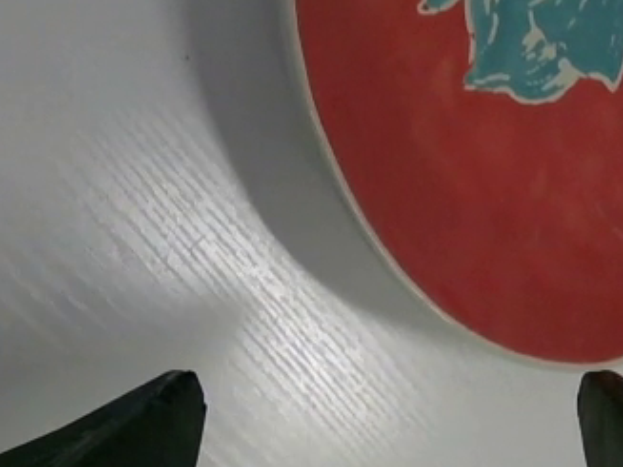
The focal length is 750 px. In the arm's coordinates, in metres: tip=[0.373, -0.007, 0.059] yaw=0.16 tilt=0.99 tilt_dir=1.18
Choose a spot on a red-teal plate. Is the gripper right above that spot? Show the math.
Red-teal plate: pixel (564, 161)
Where the gripper would land: (277, 355)
Offset right in the image ≈ 0.090 m
Offset up in the image ≈ 0.051 m
Image right, in the arm's axes = (cos(yaw), sin(yaw)) = (cos(0.16), sin(0.16)) = (0.987, 0.159)
Image up, in the arm's axes = (-sin(yaw), cos(yaw)) = (-0.159, 0.987)
Move = offset right × image right + offset up × image up = 0.090 × (0.987, 0.159) + 0.051 × (-0.159, 0.987) = (0.081, 0.065) m
New position = tip + move = (0.373, -0.007) + (0.081, 0.065) = (0.454, 0.058) m
Length of the move = √(0.081² + 0.065²) = 0.104 m
Lined up (within 0.02 m)? 0.104 ≥ 0.02, so no
